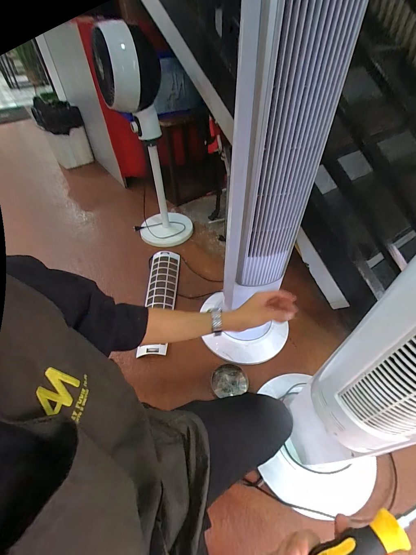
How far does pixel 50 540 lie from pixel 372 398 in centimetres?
38.0

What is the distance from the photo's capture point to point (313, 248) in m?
0.849

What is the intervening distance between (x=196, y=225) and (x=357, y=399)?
120.7cm

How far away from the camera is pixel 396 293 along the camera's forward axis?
0.289m

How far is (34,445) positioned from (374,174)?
4.349 ft

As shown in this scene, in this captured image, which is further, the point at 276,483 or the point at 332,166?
the point at 332,166

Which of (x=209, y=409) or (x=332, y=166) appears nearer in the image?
(x=209, y=409)

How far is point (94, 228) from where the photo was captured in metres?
1.480

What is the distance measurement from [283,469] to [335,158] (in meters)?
0.943

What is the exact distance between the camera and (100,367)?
1.070 feet

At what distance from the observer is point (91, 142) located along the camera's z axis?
81.99 inches

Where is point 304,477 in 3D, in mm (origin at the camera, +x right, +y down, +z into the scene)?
(243, 506, 626)

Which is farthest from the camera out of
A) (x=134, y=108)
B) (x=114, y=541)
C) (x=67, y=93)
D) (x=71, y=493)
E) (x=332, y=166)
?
(x=67, y=93)

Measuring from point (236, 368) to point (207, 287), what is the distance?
41.8 cm

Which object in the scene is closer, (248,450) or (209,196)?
(248,450)

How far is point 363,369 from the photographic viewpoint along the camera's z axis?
1.111ft

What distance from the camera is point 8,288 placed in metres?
0.219

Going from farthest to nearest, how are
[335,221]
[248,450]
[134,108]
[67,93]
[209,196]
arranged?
1. [67,93]
2. [209,196]
3. [134,108]
4. [335,221]
5. [248,450]

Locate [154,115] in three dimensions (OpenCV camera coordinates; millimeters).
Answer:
(-218, -660, 1005)

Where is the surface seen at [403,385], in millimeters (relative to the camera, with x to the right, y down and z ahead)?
(231, 127, 292)

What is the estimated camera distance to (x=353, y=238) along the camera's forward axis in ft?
2.516

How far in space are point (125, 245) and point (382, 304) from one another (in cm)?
134.8

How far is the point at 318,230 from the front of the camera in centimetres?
79.9
